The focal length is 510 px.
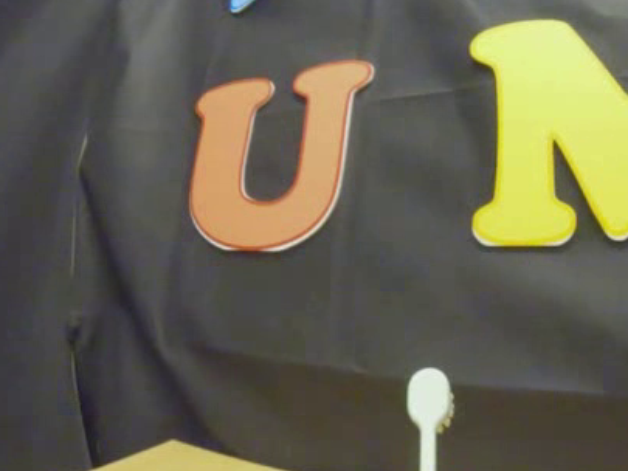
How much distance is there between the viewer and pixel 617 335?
405 mm

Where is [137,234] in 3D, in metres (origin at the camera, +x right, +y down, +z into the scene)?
(-0.286, -0.005, 0.761)

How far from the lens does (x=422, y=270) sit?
1.725 feet

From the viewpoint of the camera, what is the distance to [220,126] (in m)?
0.736

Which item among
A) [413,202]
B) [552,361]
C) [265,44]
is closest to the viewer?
[552,361]

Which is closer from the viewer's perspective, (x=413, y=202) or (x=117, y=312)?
(x=413, y=202)

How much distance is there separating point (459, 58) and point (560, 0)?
160 mm

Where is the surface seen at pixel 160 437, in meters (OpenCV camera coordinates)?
(-0.269, 0.361, 0.725)

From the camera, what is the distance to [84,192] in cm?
81.4

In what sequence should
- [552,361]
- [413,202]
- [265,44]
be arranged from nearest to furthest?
[552,361]
[413,202]
[265,44]

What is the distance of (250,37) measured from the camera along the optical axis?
0.766 m

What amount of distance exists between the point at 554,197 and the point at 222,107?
513mm

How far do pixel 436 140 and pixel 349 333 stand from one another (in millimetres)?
272

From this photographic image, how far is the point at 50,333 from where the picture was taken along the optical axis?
74.1 centimetres

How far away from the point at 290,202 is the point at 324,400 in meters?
0.281

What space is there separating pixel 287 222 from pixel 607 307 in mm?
395

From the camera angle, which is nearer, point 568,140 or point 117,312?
point 568,140

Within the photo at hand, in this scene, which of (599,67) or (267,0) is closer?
(599,67)

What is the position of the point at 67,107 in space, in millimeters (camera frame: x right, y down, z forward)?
(-455, -258, 786)

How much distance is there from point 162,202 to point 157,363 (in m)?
0.281

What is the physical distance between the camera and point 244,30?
780 mm

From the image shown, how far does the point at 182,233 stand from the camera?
74.9 cm

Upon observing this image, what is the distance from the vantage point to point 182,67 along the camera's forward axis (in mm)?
824
